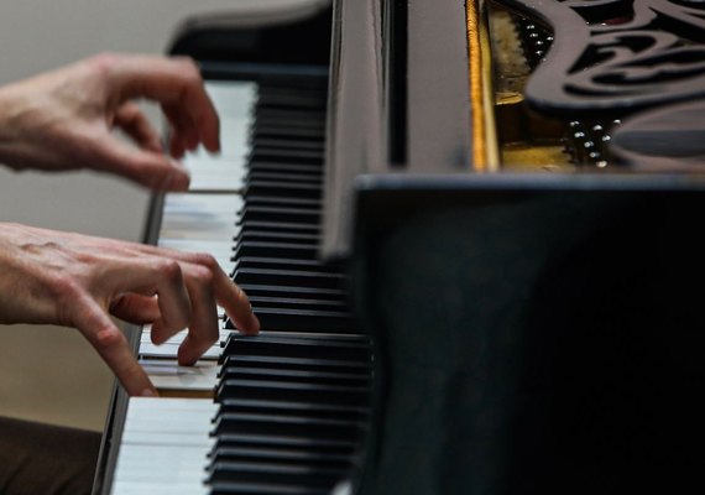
Estimate the real-world distance between the black piano key at (294, 408) and the spot at (448, 227).
A. 0.12 metres
B. 0.22 metres
-> B. 0.22 metres
I'm trying to figure out if the black piano key at (294, 408) or the spot at (448, 227) is closer to the camera. Which?
A. the black piano key at (294, 408)
B. the spot at (448, 227)
-> B. the spot at (448, 227)
What's the camera depth reading for the spot at (432, 188)?
A. 1.03 metres
B. 0.68 metres
C. 0.45 metres
D. 0.29 metres
-> A. 1.03 metres
From where this photo was taken, how far away is the spot at (302, 104)?
A. 0.77 metres
B. 1.63 metres
-> B. 1.63 metres
Judge whether the spot at (239, 94) lies more than 3 metres away from the camera.
A. Yes
B. No
-> B. No
